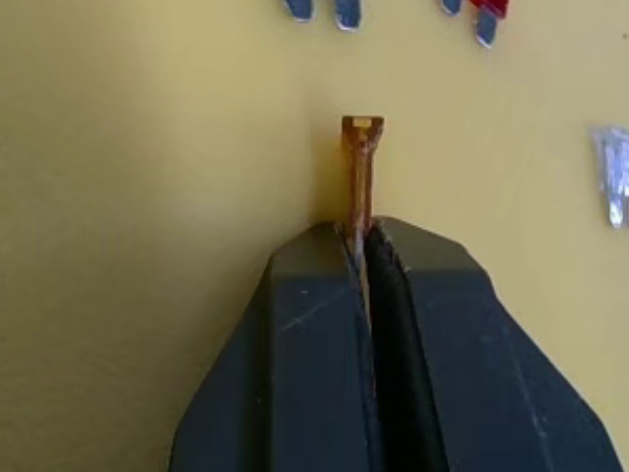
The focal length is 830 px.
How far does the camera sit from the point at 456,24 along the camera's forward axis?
0.434 feet

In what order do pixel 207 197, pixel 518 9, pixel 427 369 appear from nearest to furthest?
pixel 427 369 → pixel 207 197 → pixel 518 9

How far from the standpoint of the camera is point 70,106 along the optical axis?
7.9 cm

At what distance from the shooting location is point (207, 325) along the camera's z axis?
0.087m

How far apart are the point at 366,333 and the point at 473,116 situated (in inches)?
2.64

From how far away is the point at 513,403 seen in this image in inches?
2.63

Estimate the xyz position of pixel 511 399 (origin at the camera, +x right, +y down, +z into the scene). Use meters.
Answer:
(0.015, 0.013, 0.067)

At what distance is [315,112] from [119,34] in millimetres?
29

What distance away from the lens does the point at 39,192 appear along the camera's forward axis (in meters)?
0.076

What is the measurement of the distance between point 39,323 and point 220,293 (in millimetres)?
20

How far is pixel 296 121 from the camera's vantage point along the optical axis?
0.101 meters

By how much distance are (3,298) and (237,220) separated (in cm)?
2.8

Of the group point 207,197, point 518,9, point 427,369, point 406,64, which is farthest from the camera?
point 518,9

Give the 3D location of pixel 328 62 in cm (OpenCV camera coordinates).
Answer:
(0.2, -2.3, 10.7)

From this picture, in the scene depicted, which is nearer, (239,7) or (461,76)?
(239,7)

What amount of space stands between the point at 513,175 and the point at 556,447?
0.079 meters

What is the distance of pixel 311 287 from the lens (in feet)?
0.259

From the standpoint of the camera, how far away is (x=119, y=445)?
3.05 inches

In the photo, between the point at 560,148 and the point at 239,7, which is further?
the point at 560,148

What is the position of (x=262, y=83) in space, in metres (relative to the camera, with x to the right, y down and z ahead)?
(-0.006, -0.018, 0.098)

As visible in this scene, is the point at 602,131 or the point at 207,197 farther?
the point at 602,131

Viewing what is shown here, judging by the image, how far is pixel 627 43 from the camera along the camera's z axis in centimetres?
18.5
